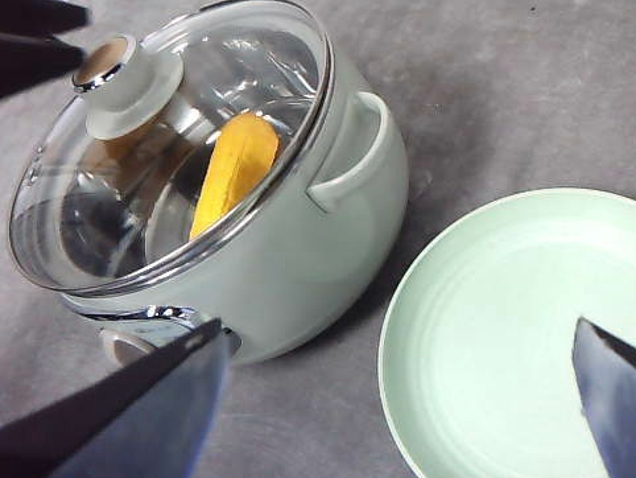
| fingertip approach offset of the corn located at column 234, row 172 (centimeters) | 29.9 |
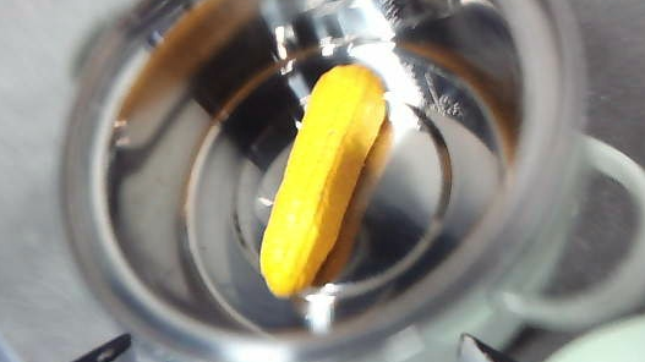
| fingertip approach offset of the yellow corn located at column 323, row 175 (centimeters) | 16.7 |
